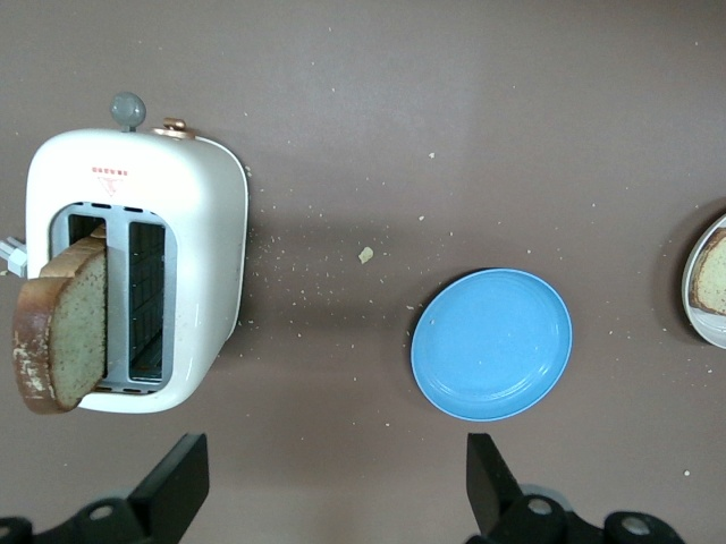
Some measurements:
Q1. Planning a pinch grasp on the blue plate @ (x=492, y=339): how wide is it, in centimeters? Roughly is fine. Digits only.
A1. 20

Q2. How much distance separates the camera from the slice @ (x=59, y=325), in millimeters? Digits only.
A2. 268

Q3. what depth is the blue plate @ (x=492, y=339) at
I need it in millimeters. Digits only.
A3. 540

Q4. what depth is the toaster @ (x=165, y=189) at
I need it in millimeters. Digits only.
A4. 309

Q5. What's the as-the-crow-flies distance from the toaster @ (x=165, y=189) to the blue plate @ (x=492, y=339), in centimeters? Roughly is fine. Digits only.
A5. 40

